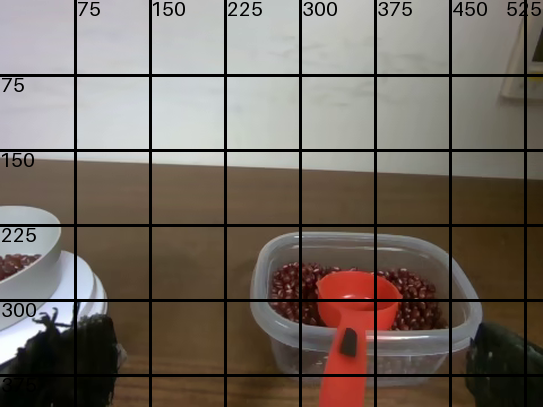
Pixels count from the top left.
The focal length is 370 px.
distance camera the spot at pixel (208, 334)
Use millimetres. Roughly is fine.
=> 317 mm
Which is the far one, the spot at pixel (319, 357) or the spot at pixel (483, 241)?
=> the spot at pixel (483, 241)
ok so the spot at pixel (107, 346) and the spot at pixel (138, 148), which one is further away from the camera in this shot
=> the spot at pixel (138, 148)
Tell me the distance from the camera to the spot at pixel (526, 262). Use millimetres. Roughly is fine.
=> 407 mm
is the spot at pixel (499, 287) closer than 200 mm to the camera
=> no
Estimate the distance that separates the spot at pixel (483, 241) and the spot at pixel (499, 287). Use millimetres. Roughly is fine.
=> 91 mm
